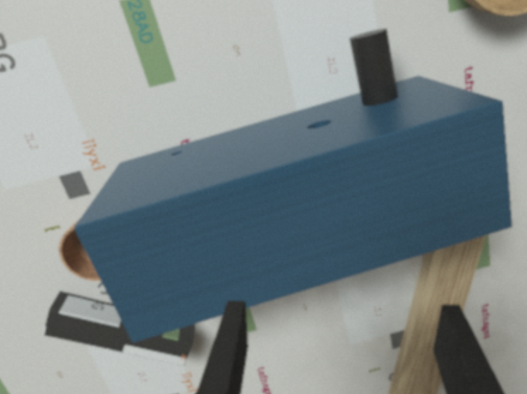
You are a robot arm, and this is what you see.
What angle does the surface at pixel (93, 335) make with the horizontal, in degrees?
0
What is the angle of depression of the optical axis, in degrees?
70
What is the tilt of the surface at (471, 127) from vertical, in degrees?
90
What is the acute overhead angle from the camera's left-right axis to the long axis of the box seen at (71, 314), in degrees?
20
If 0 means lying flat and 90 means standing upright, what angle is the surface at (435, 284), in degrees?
0
